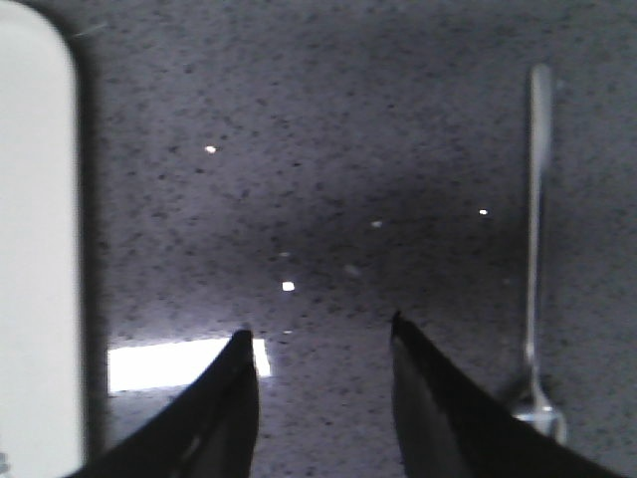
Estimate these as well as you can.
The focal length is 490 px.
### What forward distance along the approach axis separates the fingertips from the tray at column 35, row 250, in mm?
88 millimeters.

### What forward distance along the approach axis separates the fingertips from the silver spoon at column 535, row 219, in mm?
106 millimeters.

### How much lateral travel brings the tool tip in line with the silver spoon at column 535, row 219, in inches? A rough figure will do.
4 inches right.

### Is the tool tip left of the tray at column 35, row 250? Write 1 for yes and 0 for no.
0

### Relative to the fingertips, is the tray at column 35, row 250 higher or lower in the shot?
Higher.

